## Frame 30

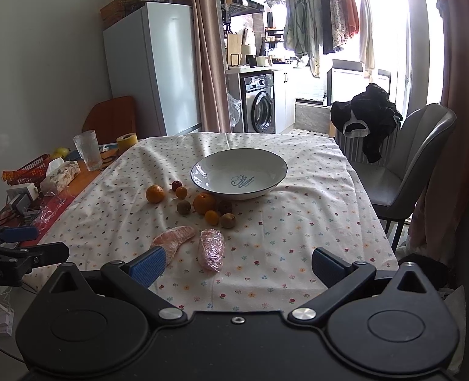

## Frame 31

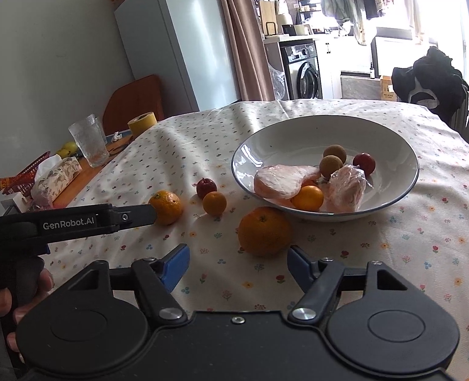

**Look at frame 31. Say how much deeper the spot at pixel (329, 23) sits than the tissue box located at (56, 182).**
Around 59.7 inches.

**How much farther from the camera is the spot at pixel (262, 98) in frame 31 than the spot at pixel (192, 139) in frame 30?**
18.8 inches.

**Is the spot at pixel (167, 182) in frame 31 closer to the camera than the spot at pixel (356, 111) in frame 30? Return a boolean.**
True

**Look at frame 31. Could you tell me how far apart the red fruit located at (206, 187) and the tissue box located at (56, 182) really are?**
Around 16.8 inches.

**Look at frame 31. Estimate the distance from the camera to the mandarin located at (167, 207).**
Around 9.2 inches.

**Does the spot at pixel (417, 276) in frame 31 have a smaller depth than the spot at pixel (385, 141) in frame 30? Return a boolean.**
True

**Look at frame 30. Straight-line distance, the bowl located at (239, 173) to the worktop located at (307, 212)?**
Around 7.7 inches.

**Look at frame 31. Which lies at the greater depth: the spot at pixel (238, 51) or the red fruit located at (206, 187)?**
The spot at pixel (238, 51).

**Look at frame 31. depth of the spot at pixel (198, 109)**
Around 41.8 inches.

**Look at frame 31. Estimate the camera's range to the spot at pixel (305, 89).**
Around 67.8 inches.

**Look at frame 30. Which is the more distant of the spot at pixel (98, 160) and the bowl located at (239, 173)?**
The spot at pixel (98, 160).

